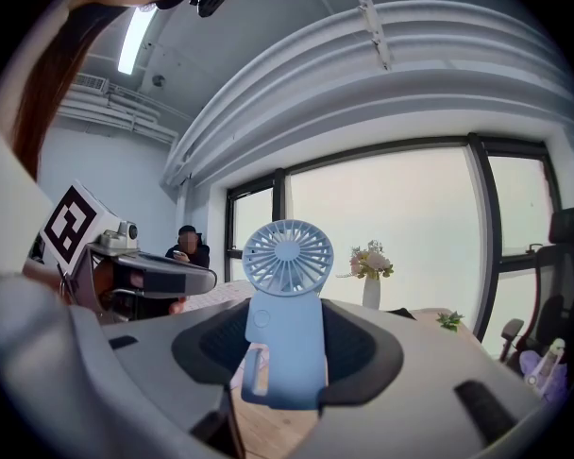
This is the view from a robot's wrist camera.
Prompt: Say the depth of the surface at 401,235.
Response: 83.4 centimetres.

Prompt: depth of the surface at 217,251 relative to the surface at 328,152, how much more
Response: 71.1 centimetres.

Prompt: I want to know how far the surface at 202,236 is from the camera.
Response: 175.6 centimetres.

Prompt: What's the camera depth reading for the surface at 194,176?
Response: 196.5 centimetres.

